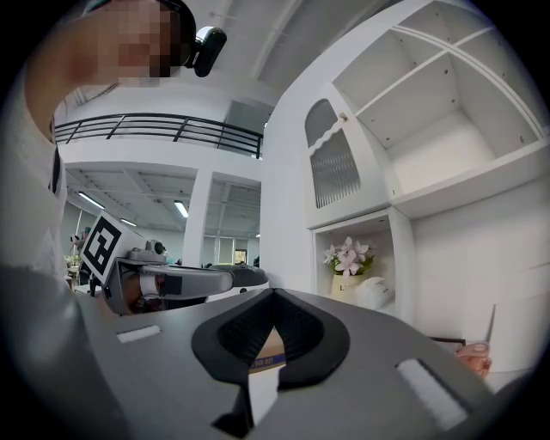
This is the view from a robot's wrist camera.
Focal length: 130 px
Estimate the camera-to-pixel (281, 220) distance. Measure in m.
about 1.2 m

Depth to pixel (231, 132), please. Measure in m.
about 2.2 m

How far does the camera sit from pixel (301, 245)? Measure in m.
about 0.9 m

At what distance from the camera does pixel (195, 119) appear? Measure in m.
about 2.0 m

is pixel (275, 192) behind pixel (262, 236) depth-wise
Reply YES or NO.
NO

